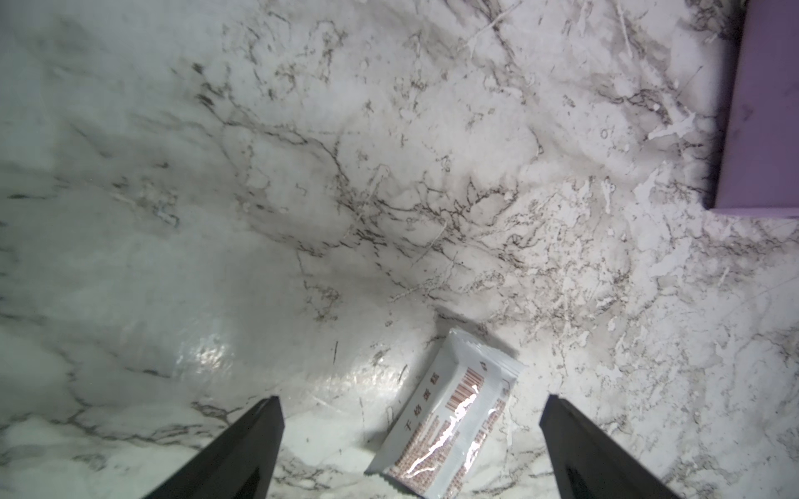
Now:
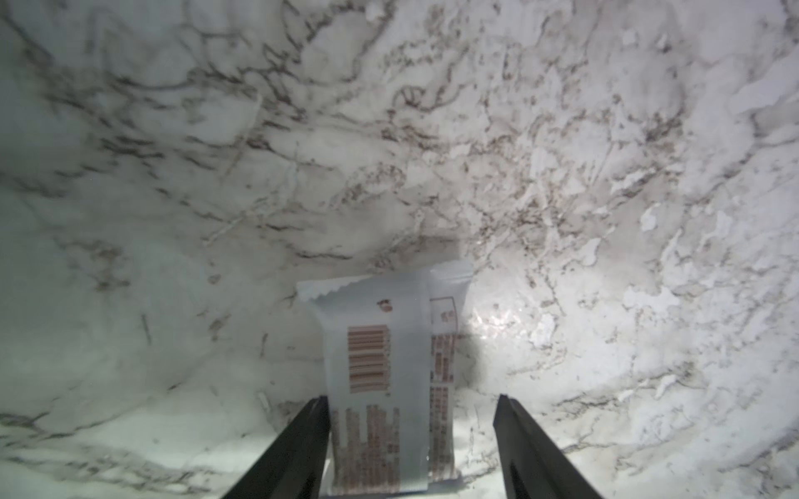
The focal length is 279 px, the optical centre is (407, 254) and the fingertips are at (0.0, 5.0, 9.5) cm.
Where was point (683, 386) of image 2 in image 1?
[621, 431]
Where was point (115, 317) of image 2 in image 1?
[319, 340]
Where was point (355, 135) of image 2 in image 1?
[485, 253]
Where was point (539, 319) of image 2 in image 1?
[554, 376]
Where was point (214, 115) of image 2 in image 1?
[420, 229]
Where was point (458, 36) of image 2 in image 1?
[541, 216]
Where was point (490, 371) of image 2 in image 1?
[524, 408]
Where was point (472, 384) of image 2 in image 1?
[513, 416]
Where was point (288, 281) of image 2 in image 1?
[429, 332]
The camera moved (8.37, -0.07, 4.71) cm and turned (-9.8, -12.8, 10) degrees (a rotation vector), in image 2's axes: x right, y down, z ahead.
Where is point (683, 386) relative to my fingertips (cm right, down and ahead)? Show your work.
In image 1: (621, 431)
Lens distortion: small
Without the rotation = (621, 431) rotated by (9.8, 12.8, -10) degrees = (745, 353)
Parallax in x = 745 - 683 = 62 px
Pixels from centre = 745 - 407 = 338 px
Depth = (focal length * move right - pixels from centre * move ahead) / parallax = (279 * 8.37 - 338 * 4.71) / 62 = (2335.23 - 1591.98) / 62 = 743.25 / 62 = 12.0 cm
Right of the camera: about 11.9 cm
Down from the camera: about 5.4 cm
From the fingertips = (right, down, depth) - fingertips = (11.9, 5.4, 12.0) - (0.0, 5.0, 9.5) = (11.9, 0.4, 2.5) cm
Between the fingers? no
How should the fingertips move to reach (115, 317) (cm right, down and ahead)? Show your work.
In image 1: (319, 340)
Lens distortion: small
Without the rotation = (319, 340) rotated by (9.8, 12.8, -10) degrees = (397, 295)
Parallax in x = 397 - 115 = 282 px
Pixels from centre = 397 - 407 = -10 px
Depth = (focal length * move right - pixels from centre * move ahead) / parallax = (279 * 8.37 - (-10) * 4.71) / 282 = (2335.23 - (-47.1)) / 282 = 2382.33 / 282 = 8.4 cm
Right of the camera = (x - centre x) * depth / focal length = (115 - 407) * 8.4 / 279 = -8.8 cm
Down from the camera = (y - centre y) * depth / focal length = (317 - 254) * 8.4 / 279 = 1.9 cm
From the fingertips = (right, down, depth) - fingertips = (-8.8, 1.9, 8.4) - (0.0, 5.0, 9.5) = (-8.8, -3.1, -1.1) cm
Between the fingers? no
